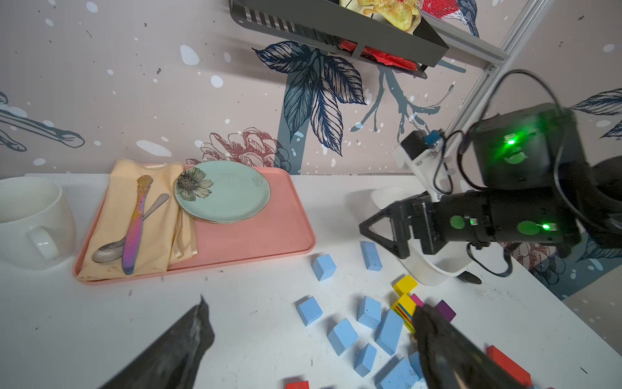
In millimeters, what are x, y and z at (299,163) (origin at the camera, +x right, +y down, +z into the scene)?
(-31, -75, 664)

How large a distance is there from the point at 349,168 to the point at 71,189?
682mm

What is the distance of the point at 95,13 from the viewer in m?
0.34

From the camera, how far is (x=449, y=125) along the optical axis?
0.81 m

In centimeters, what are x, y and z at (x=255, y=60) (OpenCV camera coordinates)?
(-11.5, -25.7, 46.3)

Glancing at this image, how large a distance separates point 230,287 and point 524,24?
97.6 centimetres

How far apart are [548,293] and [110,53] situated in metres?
1.07

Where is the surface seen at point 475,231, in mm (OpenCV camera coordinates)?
(186, 44, 244)

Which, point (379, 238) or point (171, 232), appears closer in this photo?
point (379, 238)

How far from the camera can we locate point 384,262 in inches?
19.07

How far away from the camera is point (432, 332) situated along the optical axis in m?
0.08

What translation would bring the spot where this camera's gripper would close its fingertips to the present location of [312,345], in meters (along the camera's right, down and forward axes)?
(0.004, 0.166, 0.230)

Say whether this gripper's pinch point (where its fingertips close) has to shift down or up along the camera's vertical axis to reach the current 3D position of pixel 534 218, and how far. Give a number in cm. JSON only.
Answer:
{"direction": "up", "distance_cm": 2.6}

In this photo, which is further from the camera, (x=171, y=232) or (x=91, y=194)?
(x=91, y=194)

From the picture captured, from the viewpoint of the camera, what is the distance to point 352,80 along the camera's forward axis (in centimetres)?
57.4

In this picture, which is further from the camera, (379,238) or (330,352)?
(330,352)

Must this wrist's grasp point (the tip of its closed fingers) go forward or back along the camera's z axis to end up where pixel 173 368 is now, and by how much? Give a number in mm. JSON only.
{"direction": "back", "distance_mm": 22}

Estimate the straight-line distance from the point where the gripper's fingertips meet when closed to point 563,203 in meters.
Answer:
0.24

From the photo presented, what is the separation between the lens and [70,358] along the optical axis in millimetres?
248

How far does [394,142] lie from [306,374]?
2.227ft

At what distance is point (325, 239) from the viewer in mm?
487

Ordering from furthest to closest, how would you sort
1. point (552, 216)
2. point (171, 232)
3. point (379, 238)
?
point (171, 232)
point (379, 238)
point (552, 216)

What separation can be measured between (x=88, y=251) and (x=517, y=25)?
3.626 ft

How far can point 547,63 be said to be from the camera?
594 mm

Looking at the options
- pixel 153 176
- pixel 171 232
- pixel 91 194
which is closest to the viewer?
pixel 171 232

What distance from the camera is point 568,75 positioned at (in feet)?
1.84

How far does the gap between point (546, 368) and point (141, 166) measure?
870 millimetres
